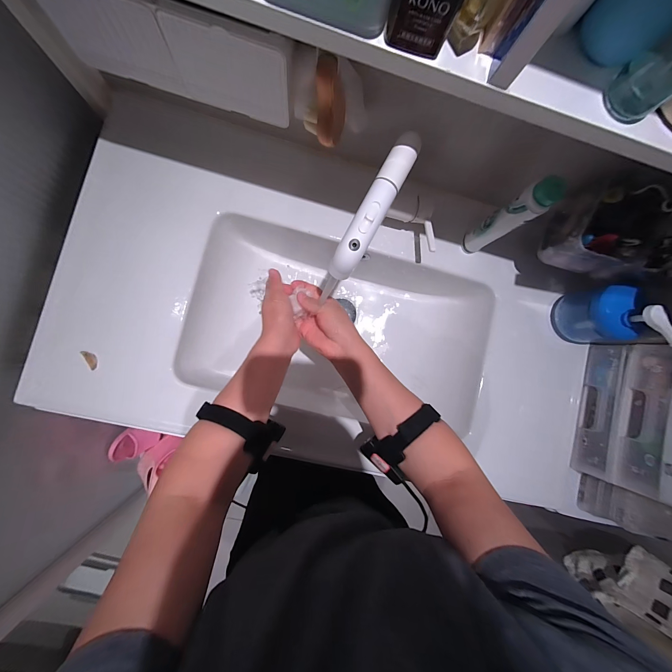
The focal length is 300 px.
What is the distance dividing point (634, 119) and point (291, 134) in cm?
42.5

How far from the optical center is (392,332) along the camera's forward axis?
654 millimetres

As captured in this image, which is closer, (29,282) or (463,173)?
(29,282)

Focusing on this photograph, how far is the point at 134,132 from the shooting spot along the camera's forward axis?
1.594 ft

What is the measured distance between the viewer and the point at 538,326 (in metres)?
0.565

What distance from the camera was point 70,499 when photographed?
65.1 centimetres

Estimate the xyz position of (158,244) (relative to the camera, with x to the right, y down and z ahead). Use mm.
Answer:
(-331, -172, 565)

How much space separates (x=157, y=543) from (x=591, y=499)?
670 millimetres

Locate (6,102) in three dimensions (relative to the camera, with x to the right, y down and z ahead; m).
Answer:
(-0.398, -0.283, 0.368)

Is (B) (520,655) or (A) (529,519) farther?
(A) (529,519)

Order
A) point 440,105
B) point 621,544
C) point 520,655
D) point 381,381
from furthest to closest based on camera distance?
point 621,544 → point 440,105 → point 381,381 → point 520,655

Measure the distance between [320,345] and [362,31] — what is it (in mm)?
311

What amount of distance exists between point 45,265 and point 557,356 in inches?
33.69

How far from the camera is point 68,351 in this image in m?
0.481

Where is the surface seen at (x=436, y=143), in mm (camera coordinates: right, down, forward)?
(168, -319, 500)

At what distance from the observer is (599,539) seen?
2.033 ft

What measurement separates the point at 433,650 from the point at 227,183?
68.9 cm

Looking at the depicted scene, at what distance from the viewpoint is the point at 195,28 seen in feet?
0.976

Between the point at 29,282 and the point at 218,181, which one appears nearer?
the point at 29,282

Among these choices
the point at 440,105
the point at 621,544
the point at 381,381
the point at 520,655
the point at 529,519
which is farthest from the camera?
the point at 529,519

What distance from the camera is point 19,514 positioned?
1.798 ft

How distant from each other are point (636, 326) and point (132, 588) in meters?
0.670

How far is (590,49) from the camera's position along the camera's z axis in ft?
0.770
